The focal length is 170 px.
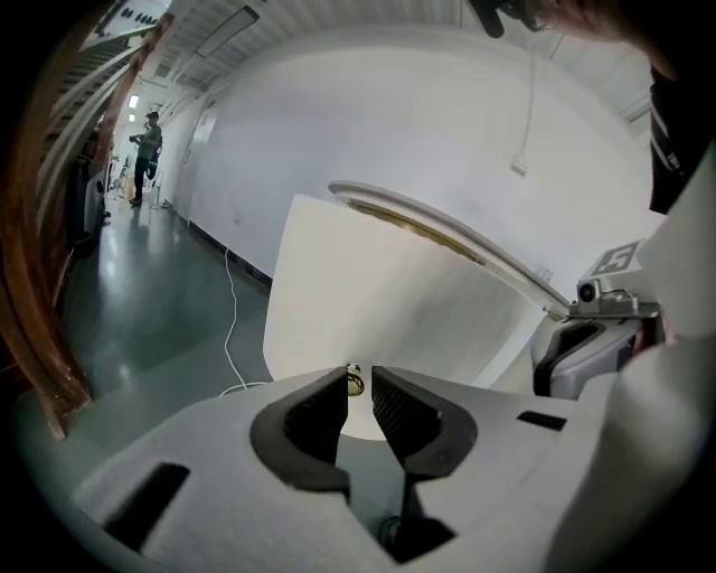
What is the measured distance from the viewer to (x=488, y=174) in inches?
24.69

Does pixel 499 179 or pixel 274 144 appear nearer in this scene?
pixel 499 179

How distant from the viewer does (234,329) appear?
0.781 m

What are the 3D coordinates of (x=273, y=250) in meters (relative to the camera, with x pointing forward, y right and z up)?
(1.160, -0.619, 0.255)

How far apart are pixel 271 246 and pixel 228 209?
724 millimetres

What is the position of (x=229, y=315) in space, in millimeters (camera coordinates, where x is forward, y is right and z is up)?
(855, -755, -182)

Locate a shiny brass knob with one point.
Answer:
[352, 382]

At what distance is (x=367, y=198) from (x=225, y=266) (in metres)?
1.522

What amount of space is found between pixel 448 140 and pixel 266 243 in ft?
4.407

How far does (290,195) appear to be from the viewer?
102.9 centimetres

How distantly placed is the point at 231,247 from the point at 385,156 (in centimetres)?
149.8

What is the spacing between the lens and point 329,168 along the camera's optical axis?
0.903 metres

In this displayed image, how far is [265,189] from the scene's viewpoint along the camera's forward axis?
1097 millimetres

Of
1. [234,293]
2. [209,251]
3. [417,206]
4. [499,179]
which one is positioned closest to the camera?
[417,206]

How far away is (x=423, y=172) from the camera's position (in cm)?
74.0

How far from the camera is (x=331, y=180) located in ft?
2.990

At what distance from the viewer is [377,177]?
82.3 centimetres

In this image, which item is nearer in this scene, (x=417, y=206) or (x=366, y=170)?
(x=417, y=206)
